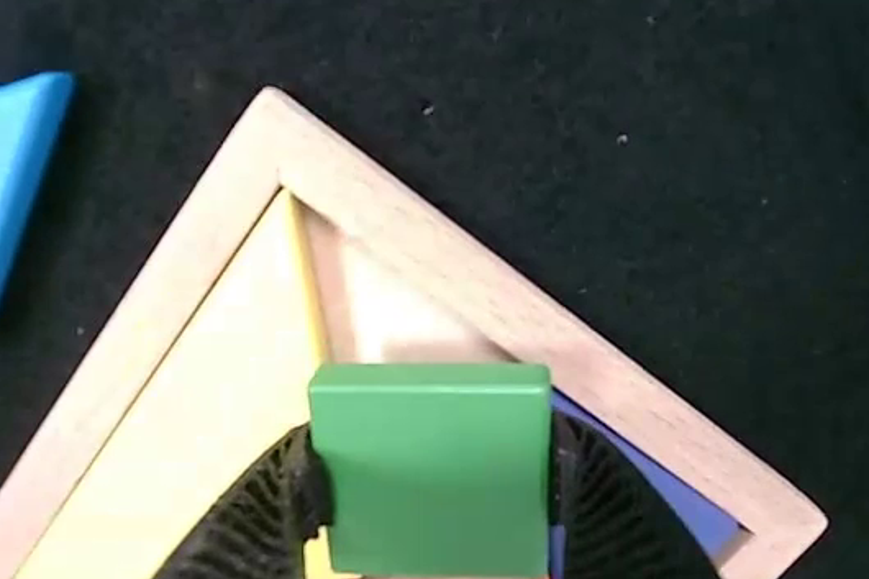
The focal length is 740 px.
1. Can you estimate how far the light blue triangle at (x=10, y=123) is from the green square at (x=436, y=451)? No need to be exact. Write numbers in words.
eight centimetres
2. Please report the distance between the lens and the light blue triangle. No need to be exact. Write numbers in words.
eleven centimetres
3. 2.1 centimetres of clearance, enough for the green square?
no
